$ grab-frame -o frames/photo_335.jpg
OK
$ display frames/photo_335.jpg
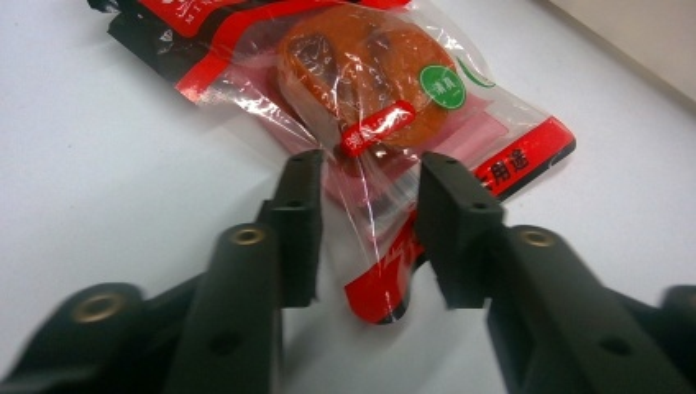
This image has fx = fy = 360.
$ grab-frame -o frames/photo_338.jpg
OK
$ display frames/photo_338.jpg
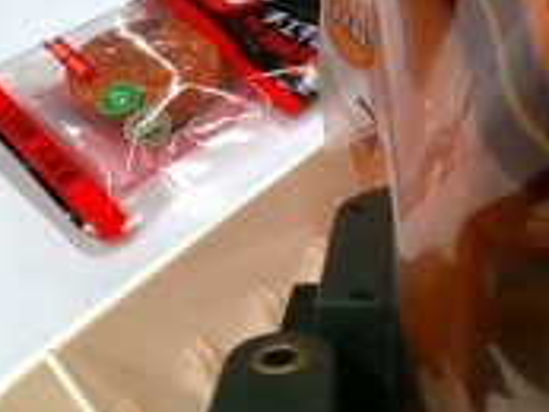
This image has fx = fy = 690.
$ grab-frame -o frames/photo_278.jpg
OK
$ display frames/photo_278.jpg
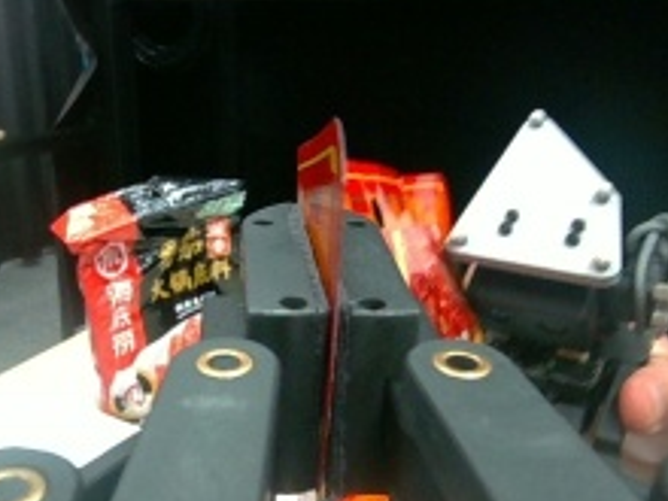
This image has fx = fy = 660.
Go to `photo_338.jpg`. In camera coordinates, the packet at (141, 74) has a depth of 29 cm.
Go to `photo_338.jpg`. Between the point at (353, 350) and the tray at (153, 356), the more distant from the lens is the tray at (153, 356).
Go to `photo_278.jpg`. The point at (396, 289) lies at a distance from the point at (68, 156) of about 157 cm.
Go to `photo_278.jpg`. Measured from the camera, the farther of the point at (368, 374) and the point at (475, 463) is the point at (368, 374).
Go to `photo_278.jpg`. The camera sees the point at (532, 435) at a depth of 7 cm.
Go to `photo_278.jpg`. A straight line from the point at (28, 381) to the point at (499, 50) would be 87 cm long.
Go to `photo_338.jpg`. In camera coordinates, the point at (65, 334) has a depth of 18 cm.
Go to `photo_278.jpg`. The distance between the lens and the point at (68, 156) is 151 cm.
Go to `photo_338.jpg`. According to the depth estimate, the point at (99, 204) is 27 cm from the camera.
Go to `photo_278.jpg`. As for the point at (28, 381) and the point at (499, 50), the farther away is the point at (499, 50).
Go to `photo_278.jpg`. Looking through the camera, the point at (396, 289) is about 9 cm away.
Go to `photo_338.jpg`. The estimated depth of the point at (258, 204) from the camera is 20 cm.
